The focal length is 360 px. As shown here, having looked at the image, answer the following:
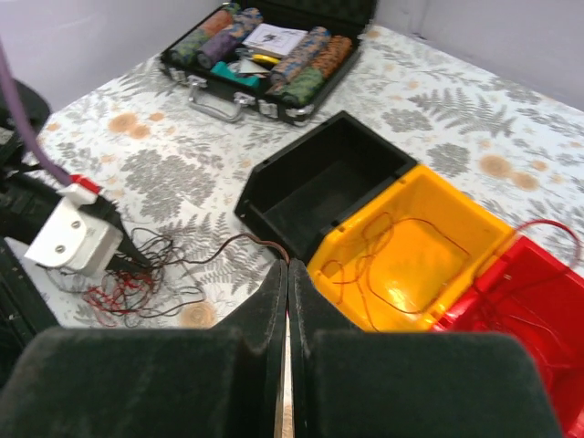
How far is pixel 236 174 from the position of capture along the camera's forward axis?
0.50 meters

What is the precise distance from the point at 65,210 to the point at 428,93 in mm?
527

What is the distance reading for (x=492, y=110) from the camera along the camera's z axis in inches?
21.10

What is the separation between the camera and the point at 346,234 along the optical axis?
0.35 meters

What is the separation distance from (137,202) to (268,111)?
0.752ft

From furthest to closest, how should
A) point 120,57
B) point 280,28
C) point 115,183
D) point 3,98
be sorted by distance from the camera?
point 120,57
point 280,28
point 115,183
point 3,98

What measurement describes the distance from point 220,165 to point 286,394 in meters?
0.45

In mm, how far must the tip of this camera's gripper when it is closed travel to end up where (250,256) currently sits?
285

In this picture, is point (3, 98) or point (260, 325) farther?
point (3, 98)

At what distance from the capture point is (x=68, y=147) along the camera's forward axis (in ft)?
1.81

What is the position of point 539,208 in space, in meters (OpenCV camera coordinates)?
(0.307, -0.018, 0.439)

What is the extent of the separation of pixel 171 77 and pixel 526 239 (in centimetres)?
57.3

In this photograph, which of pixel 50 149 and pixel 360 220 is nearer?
pixel 360 220

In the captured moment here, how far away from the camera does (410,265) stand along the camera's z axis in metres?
0.41

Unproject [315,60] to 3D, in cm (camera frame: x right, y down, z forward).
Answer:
(3.6, -25.4, 55.9)

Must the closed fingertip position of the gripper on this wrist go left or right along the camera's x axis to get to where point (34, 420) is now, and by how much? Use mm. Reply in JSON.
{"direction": "left", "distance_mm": 20}

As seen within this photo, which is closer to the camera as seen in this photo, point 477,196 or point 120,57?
point 477,196

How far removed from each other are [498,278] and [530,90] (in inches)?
15.34

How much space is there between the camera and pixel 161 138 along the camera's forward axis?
0.55m

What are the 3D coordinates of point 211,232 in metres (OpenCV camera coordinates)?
(-0.102, 0.012, 0.452)

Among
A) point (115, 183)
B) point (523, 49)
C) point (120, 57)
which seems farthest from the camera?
point (120, 57)

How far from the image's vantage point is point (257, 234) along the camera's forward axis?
1.348 ft

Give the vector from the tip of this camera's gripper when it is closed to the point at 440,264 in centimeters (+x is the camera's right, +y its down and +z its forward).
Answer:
(16.9, 2.8, 25.7)

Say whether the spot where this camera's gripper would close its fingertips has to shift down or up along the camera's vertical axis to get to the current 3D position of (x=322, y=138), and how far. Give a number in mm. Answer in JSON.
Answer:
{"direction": "up", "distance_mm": 123}

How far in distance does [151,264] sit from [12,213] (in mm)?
166

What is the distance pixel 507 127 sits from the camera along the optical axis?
0.52 meters

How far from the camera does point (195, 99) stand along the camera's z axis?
586 millimetres
